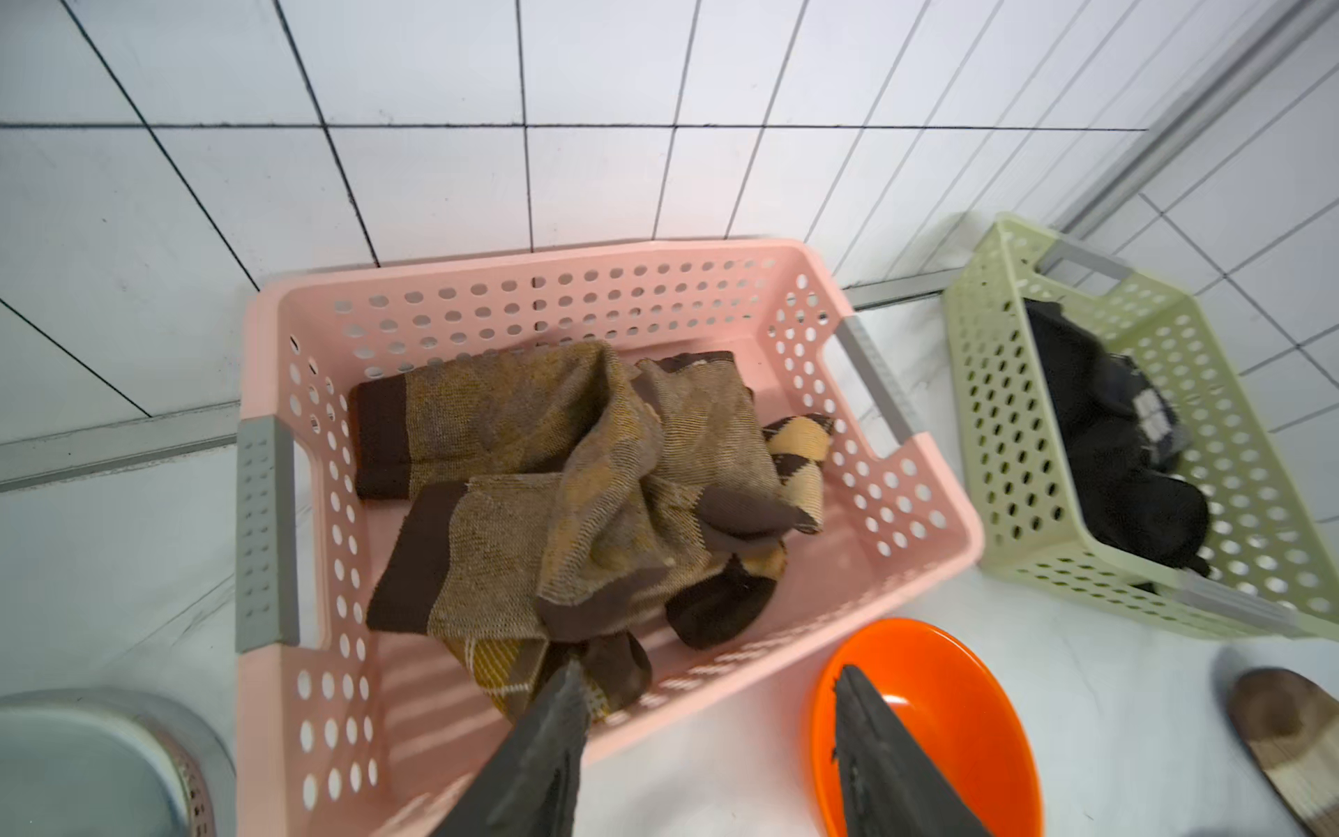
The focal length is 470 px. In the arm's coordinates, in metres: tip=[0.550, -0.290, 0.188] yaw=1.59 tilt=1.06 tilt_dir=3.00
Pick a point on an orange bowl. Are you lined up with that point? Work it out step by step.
Orange bowl: at (941, 690)
Going straight down, the gripper lands at: (625, 709)
Error right in the image ≈ 0.165 m
Error up in the image ≈ 0.011 m
Image right, in the arm's axes = (cos(yaw), sin(yaw)) = (cos(1.59), sin(1.59)) = (-0.019, 1.000)
Image up, in the arm's axes = (-sin(yaw), cos(yaw)) = (-1.000, -0.019)
Move = error right × image right + error up × image up = 0.165 × (-0.019, 1.000) + 0.011 × (-1.000, -0.019) = (-0.014, 0.165) m
New position = tip + move = (0.550, -0.290) + (-0.014, 0.165) = (0.536, -0.125) m
Distance to move = √((-0.014)² + 0.165²) = 0.166 m
Lined up (within 0.02 m)? 0.166 ≥ 0.02, so no
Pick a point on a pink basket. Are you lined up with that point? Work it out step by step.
Pink basket: at (369, 727)
Going straight down, the gripper lands at: (625, 709)
Error right in the image ≈ -0.094 m
Error up in the image ≈ -0.005 m
Image right, in the arm's axes = (cos(yaw), sin(yaw)) = (cos(1.59), sin(1.59)) = (-0.019, 1.000)
Image up, in the arm's axes = (-sin(yaw), cos(yaw)) = (-1.000, -0.019)
Move = error right × image right + error up × image up = -0.094 × (-0.019, 1.000) + (-0.005) × (-1.000, -0.019) = (0.007, -0.094) m
New position = tip + move = (0.550, -0.290) + (0.007, -0.094) = (0.557, -0.384) m
Distance to move = √(0.007² + (-0.094)²) = 0.094 m
Lined up (within 0.02 m)? 0.094 ≥ 0.02, so no
